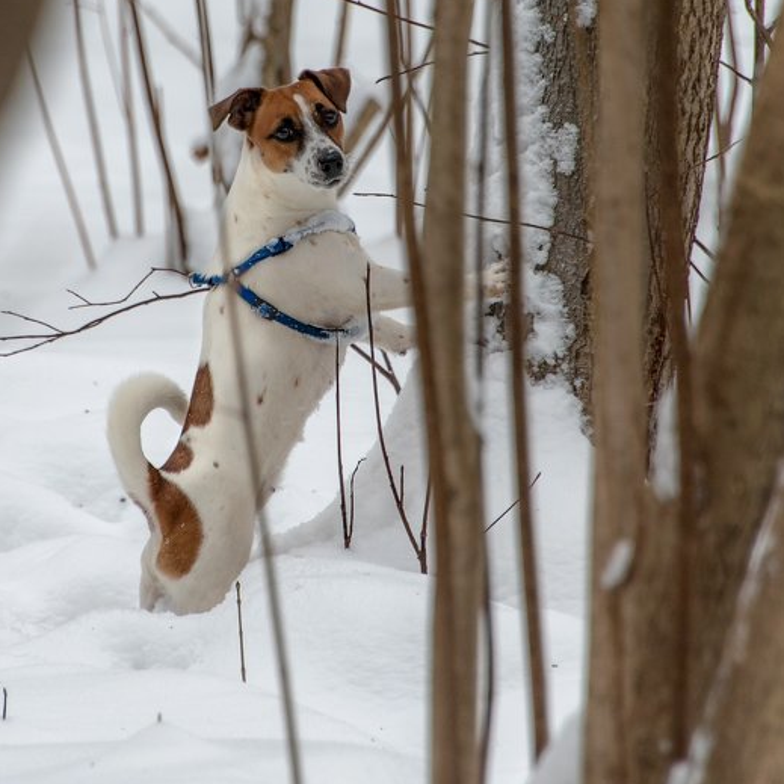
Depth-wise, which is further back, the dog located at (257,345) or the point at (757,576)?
Looks like the dog located at (257,345).
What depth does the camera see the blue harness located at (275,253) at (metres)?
Depth: 2.182m.
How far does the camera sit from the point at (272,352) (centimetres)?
218.3cm, roughly.
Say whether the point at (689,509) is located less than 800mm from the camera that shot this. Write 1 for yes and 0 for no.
0
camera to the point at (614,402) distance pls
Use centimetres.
It's about 116.5cm away.
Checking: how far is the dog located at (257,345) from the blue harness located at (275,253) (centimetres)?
Close to 8.0cm.
